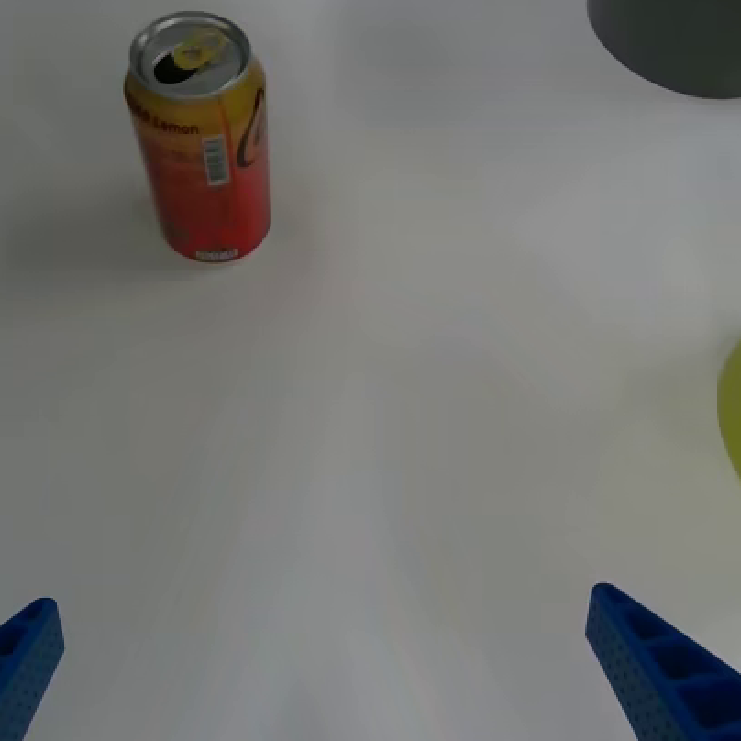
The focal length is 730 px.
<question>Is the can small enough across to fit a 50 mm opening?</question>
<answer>No</answer>
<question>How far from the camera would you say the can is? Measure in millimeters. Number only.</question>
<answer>312</answer>
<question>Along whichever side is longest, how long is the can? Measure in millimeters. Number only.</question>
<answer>127</answer>
